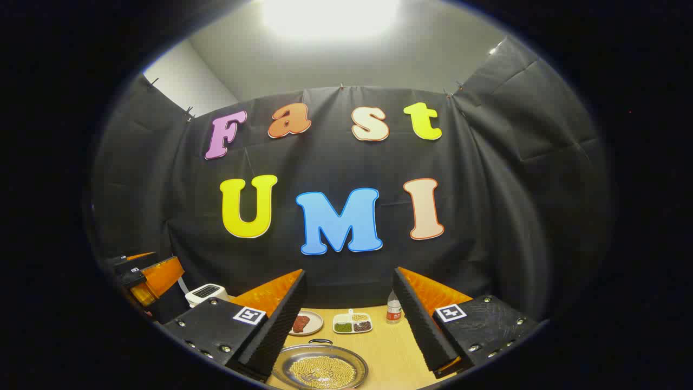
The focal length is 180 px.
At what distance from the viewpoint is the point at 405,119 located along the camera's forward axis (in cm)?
72.8

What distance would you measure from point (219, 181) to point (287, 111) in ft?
1.720

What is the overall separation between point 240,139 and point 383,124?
0.716m

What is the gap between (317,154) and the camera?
71.6cm

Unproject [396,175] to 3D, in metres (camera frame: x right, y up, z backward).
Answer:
(0.207, 0.113, -0.710)

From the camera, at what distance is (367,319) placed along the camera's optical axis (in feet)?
1.809

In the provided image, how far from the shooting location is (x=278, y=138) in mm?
721

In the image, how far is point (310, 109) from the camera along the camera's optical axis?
0.732m

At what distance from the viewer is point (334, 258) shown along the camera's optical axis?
2.268 ft

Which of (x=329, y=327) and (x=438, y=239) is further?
(x=438, y=239)

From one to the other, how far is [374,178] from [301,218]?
14.06 inches

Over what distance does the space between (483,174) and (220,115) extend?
1.475 m

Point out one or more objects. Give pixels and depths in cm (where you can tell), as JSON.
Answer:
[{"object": "bottle", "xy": [394, 310], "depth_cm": 51.3}, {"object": "toaster", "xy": [205, 293]}, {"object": "wooden desk", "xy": [395, 346]}, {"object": "divided dish", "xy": [352, 323], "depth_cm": 53.8}]

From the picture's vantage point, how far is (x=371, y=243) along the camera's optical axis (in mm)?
692

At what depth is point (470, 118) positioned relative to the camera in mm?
628

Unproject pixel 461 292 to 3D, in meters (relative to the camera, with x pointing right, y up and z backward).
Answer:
(0.583, -0.537, -0.621)
